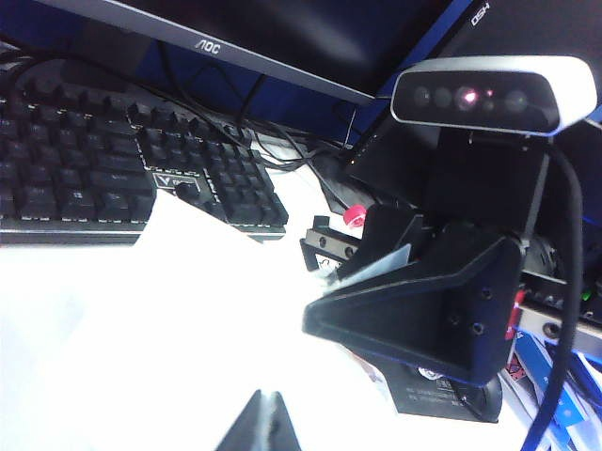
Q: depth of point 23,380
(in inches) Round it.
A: Roughly 9 in from the viewpoint.
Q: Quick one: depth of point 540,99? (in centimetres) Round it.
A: Looks like 15 cm.
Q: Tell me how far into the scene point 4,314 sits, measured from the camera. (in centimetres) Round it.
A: Its depth is about 25 cm.
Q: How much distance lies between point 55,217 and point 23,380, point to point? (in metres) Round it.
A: Roughly 0.11 m.
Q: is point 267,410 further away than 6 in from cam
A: no
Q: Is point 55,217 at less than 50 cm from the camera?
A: yes
